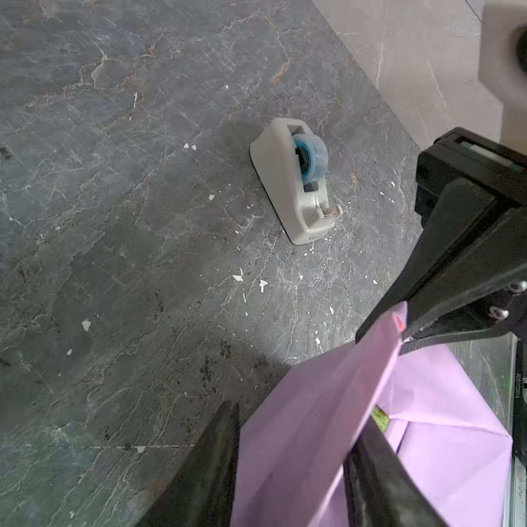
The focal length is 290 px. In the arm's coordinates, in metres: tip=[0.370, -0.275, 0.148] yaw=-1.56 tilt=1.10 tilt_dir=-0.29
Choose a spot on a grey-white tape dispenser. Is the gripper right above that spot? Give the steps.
Grey-white tape dispenser: pixel (294, 182)
Going straight down, the gripper lands at: (288, 419)
Offset right in the image ≈ 0.060 m
Offset up in the image ≈ 0.198 m
Image right, in the arm's axes = (cos(yaw), sin(yaw)) = (cos(-1.56), sin(-1.56)) = (0.011, -1.000)
Image up, in the arm's axes = (-sin(yaw), cos(yaw)) = (1.000, 0.011)
Move = offset right × image right + offset up × image up = 0.060 × (0.011, -1.000) + 0.198 × (1.000, 0.011) = (0.199, -0.058) m
Goal = tip + move = (0.370, -0.275) + (0.199, -0.058) = (0.569, -0.333) m
Distance to move = √(0.199² + (-0.058)²) = 0.207 m
Lined up (within 0.02 m)? 0.207 ≥ 0.02, so no
